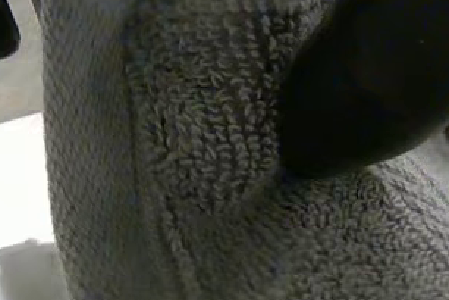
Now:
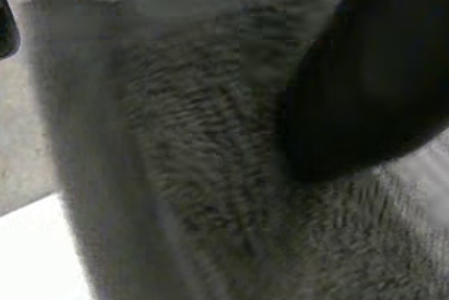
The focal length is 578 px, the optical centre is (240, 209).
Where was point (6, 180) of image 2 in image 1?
out of view
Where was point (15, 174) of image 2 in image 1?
out of view
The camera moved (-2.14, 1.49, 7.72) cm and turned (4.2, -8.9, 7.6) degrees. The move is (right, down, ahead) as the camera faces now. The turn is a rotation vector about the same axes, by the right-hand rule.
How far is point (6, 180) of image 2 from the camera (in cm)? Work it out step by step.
Same point in image 1: out of view, so can't triangulate
Estimated depth ≈ 49.6 cm
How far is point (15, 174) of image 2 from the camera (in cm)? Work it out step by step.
Same point in image 1: out of view, so can't triangulate
Estimated depth ≈ 49.9 cm
